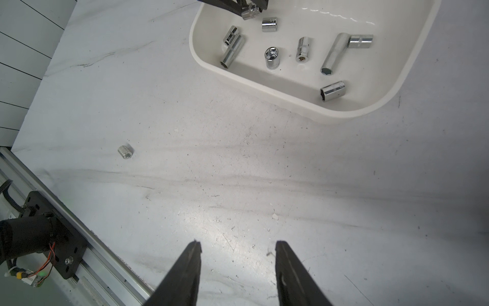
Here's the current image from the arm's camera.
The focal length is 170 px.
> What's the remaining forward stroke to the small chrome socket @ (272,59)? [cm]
21.7
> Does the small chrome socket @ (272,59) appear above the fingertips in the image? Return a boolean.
true
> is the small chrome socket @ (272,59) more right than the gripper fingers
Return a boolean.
true
